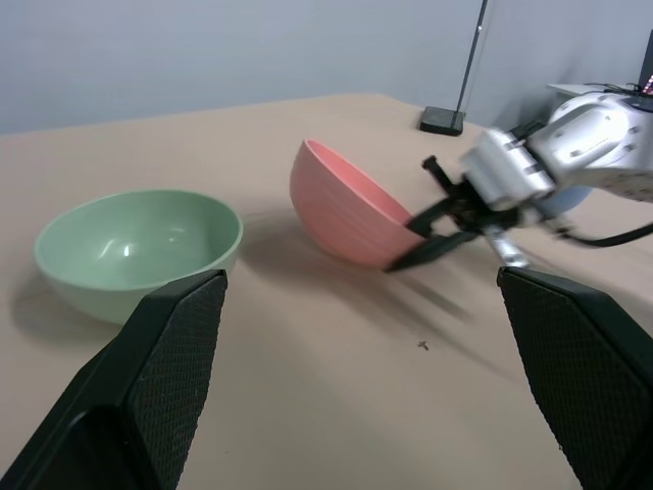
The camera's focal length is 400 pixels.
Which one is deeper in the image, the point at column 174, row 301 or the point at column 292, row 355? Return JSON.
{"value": "point at column 292, row 355"}
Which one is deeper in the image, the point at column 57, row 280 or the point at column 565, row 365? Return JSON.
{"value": "point at column 57, row 280"}
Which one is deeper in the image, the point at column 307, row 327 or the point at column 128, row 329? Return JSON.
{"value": "point at column 307, row 327"}
